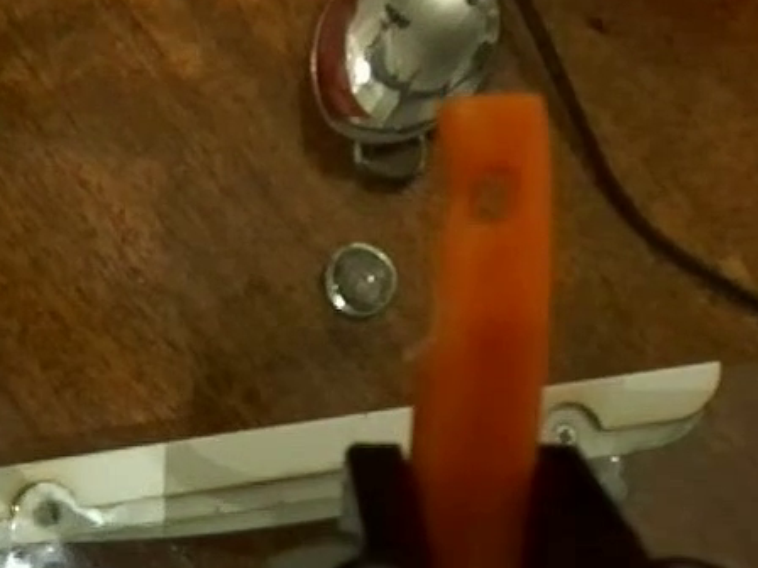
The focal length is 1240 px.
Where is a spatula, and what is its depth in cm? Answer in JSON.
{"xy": [488, 344], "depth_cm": 14.9}
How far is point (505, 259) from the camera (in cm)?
14.6
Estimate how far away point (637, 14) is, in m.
0.334
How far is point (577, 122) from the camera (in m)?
0.328
